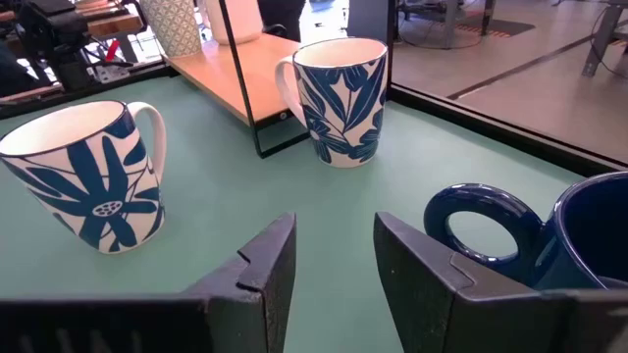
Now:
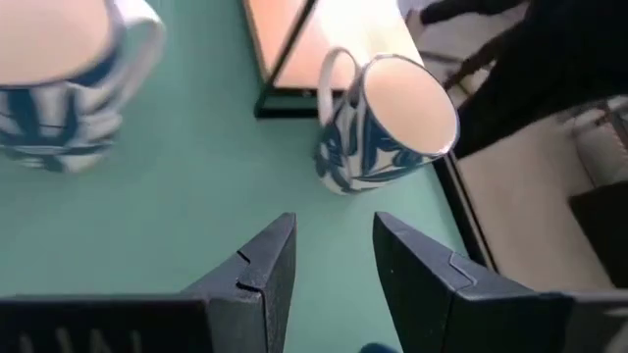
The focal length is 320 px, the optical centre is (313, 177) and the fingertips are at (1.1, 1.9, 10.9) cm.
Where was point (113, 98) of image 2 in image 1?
[143, 155]
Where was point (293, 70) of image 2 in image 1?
[260, 102]
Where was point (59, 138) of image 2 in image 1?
[115, 191]
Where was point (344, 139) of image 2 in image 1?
[313, 106]
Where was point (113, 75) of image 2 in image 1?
[131, 132]
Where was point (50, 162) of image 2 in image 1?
[120, 228]
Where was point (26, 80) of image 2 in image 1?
[79, 139]
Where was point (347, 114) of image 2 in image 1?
[300, 87]
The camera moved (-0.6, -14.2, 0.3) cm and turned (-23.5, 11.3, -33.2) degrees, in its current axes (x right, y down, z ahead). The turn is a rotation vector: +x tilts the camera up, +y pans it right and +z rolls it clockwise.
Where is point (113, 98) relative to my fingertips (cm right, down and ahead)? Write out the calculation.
In image 1: (143, 155)
Lens distortion: small
Corrected for the turn = (143, 155) rotated by (23.5, -11.3, 33.2) degrees = (108, -151)
Disparity in y = -151 − 98 = -249 px
Pixels from centre = -151 − 177 = -328 px
Depth = (focal length × move down − pixels from centre × move ahead) ÷ disparity = (320 × (-14.2) − (-328) × 0.3) ÷ (-249) = (-4544 − (-98.4)) ÷ (-249) = -4445.6 ÷ (-249) = 17.9 cm
Right of the camera = (x − centre x) × depth ÷ focal length = (113 − 313) × 17.9 ÷ 320 = -11.2 cm
Down from the camera = (y − centre y) × depth ÷ focal length = (98 − 177) × 17.9 ÷ 320 = -4.4 cm
Offset = (right, down, depth) − fingertips = (-11.2, -4.4, 17.9) − (1.1, 1.9, 10.9) = (-12.3, -6.3, 7.0) cm
Between the fingers? no
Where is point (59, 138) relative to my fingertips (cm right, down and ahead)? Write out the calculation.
In image 1: (115, 191)
Lens distortion: small
Corrected for the turn = (115, 191) rotated by (23.5, -11.3, 33.2) degrees = (52, -128)
Disparity in y = -128 − 138 = -266 px
Pixels from centre = -128 − 177 = -305 px
Depth = (focal length × move down − pixels from centre × move ahead) ÷ disparity = (320 × (-14.2) − (-305) × 0.3) ÷ (-266) = (-4544 − (-91.5)) ÷ (-266) = -4452.5 ÷ (-266) = 16.7 cm
Right of the camera ≈ -13.4 cm
Down from the camera ≈ -2.1 cm
Offset = (right, down, depth) − fingertips = (-13.4, -2.1, 16.7) − (1.1, 1.9, 10.9) = (-14.5, -4.0, 5.8) cm
Between the fingers? no
